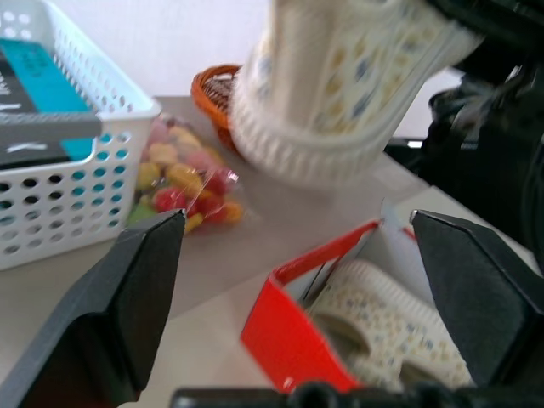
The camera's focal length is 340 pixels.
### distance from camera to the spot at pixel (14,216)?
about 218 mm

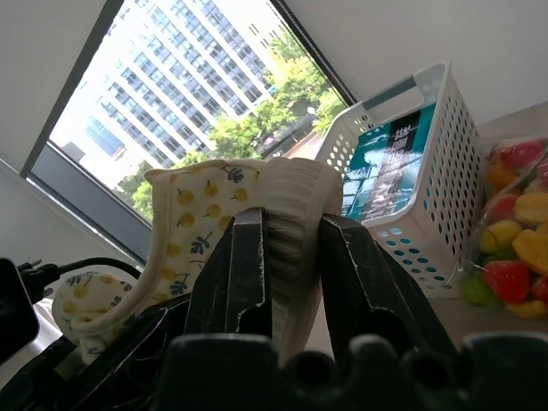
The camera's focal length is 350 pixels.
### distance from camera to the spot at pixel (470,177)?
about 400 mm

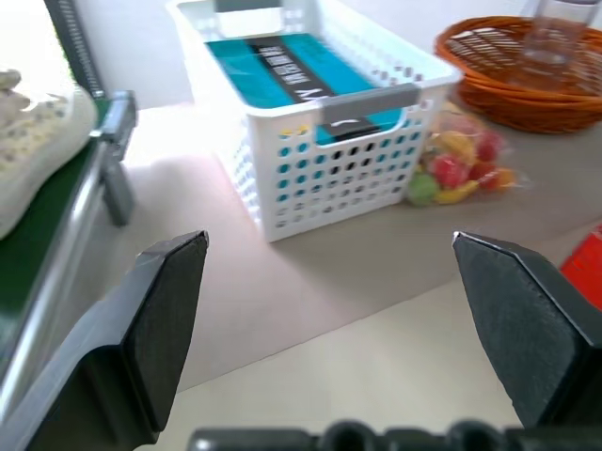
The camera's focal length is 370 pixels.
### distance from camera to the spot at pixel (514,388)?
about 75 mm

